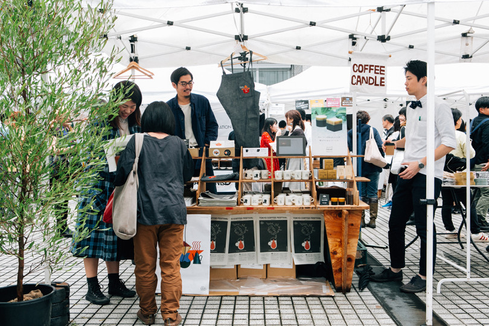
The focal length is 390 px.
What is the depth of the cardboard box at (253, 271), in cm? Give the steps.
Opposite edges: (237, 271), (266, 271)
Physical size ≈ 31.2 cm
Size in the image = 266 − 237 = 29 px
Distance = focal length × physical size / size in the image = 390 × 31.2 / 29 = 419.6 cm
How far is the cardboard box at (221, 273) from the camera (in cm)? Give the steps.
Opposite edges: (209, 273), (237, 272)
Physical size ≈ 29.0 cm
Size in the image = √((237 − 209)² + (273 − 272)²) = 28 px
Distance = focal length × physical size / size in the image = 390 × 29.0 / 28 = 403.9 cm
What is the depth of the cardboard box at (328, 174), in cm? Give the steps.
Opposite edges: (317, 174), (336, 174)
Physical size ≈ 19.0 cm
Size in the image = 336 − 317 = 19 px
Distance = focal length × physical size / size in the image = 390 × 19.0 / 19 = 390.0 cm
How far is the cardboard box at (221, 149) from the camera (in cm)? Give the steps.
Opposite edges: (208, 149), (234, 148)
Physical size ≈ 26.1 cm
Size in the image = √((234 − 208)² + (149 − 148)²) = 26 px
Distance = focal length × physical size / size in the image = 390 × 26.1 / 26 = 391.5 cm
